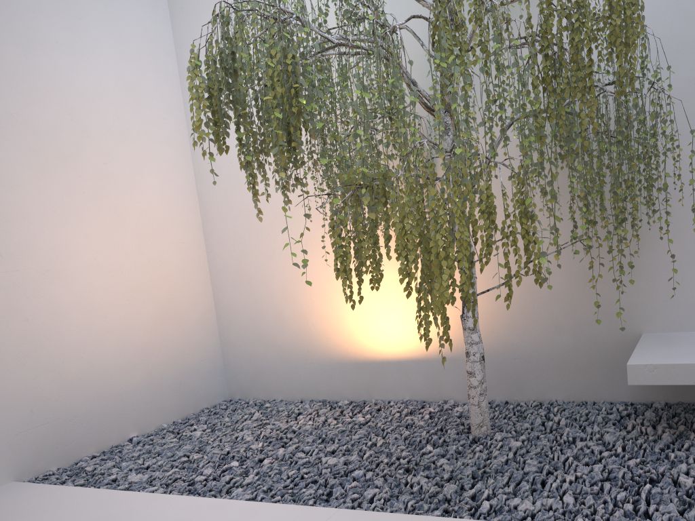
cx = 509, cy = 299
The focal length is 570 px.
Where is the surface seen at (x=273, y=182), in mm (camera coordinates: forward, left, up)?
(4021, 1667, 824)

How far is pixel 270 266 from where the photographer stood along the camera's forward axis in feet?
13.6

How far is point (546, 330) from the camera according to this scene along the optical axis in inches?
138

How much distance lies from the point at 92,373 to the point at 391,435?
1.93m

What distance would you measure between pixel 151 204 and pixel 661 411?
3.63 metres

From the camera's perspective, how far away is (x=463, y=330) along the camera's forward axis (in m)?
3.07

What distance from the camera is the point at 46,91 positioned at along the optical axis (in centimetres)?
332

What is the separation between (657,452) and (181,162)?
3843 millimetres

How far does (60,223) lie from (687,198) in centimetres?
363

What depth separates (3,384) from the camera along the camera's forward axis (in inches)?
121

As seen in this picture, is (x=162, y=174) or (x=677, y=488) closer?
(x=677, y=488)

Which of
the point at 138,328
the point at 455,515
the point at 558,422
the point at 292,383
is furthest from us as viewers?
the point at 292,383

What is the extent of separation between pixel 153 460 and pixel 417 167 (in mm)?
2466

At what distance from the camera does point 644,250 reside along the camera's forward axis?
325cm

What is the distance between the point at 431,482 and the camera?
259cm

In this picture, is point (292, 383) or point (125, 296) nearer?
point (125, 296)

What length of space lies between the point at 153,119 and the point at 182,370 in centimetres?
177

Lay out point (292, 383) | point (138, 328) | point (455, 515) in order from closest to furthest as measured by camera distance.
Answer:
point (455, 515)
point (138, 328)
point (292, 383)

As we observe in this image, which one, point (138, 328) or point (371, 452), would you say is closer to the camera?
point (371, 452)

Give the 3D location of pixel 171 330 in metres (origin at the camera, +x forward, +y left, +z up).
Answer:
(4.02, 2.37, -0.22)

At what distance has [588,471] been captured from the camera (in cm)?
255

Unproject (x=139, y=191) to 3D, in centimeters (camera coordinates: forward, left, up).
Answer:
(383, 249, 72)

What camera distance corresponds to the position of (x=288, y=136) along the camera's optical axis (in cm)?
231
